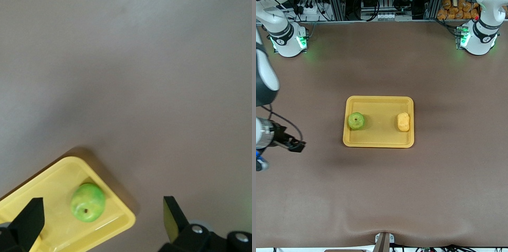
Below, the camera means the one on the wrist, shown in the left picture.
Query: Quick one: is the tray @ (116, 222) leftward of the tool tip?
Result: no
Query: Camera frame question: should the TCP go up or down to point at the tray @ (116, 222)?
Result: down
Query: Depth estimate for the tray @ (116, 222), please.
Result: 0.557m
